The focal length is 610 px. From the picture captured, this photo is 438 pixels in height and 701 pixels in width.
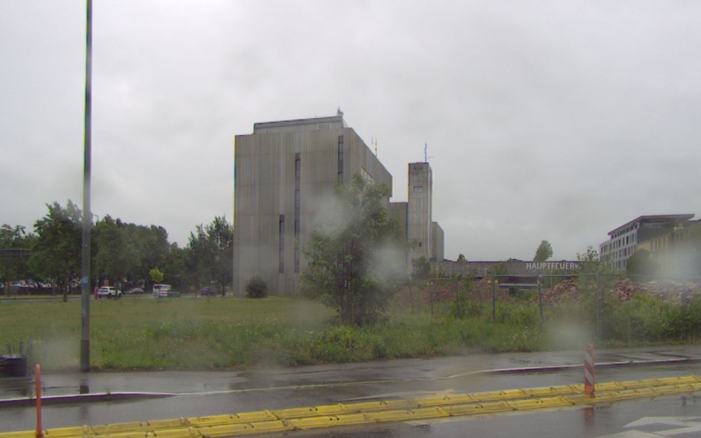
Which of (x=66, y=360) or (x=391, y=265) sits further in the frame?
(x=391, y=265)

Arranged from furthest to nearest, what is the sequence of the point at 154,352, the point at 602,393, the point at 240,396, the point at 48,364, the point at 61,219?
the point at 61,219
the point at 240,396
the point at 154,352
the point at 48,364
the point at 602,393

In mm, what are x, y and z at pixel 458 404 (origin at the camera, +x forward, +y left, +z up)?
(7602, -1350, -2229)

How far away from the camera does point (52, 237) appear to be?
206ft

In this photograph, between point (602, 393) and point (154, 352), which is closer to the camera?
point (602, 393)

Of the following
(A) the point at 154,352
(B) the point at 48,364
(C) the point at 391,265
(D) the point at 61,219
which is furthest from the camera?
(D) the point at 61,219

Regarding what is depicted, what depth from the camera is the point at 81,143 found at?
10.5 m

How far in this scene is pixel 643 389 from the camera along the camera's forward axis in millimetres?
9324

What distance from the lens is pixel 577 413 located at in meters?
8.71

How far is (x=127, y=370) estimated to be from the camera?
1030cm

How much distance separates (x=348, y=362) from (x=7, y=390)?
6430 mm

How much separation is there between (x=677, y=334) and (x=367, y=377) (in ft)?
35.1

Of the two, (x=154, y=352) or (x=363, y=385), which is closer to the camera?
(x=154, y=352)

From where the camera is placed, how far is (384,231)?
21.3m

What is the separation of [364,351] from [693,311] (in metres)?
12.4

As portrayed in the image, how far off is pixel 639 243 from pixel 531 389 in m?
76.0

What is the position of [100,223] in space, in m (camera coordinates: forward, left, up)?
(71.07, 29.62, -0.45)

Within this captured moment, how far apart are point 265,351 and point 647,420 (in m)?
6.94

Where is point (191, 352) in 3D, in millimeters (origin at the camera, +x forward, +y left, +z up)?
(11560, 3093, -2494)

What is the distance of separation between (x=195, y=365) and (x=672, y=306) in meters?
15.2

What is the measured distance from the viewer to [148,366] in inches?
419

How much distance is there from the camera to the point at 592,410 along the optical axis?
341 inches

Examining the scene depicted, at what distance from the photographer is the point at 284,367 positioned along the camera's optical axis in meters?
12.1
